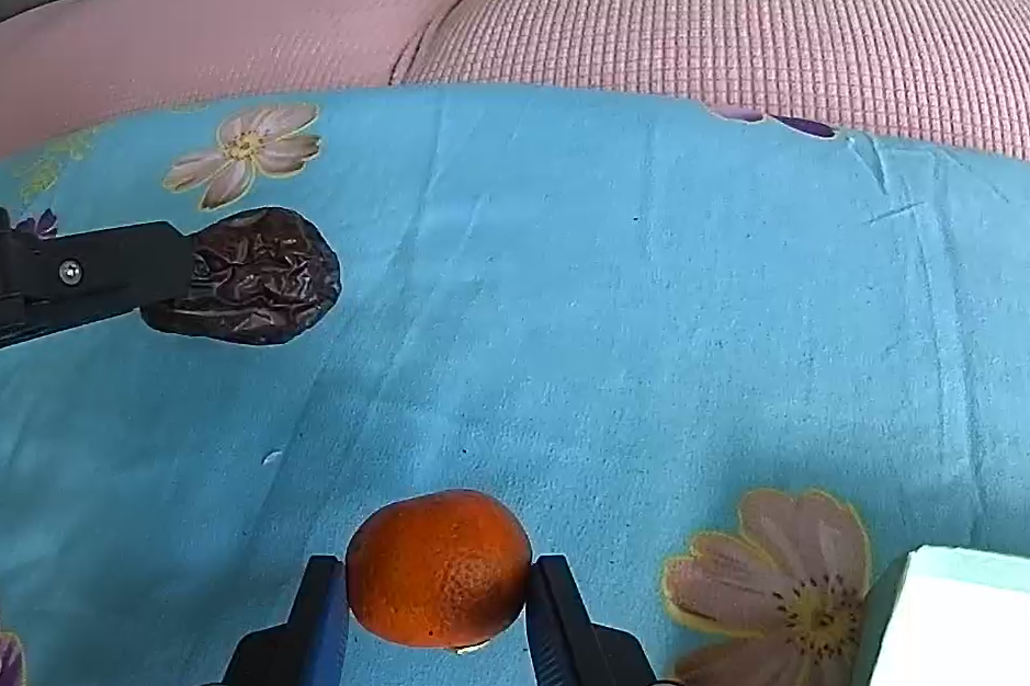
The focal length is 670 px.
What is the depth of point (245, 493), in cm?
20.1
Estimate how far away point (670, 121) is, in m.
0.247
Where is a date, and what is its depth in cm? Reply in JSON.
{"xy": [253, 292], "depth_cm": 16.1}
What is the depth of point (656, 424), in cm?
18.1
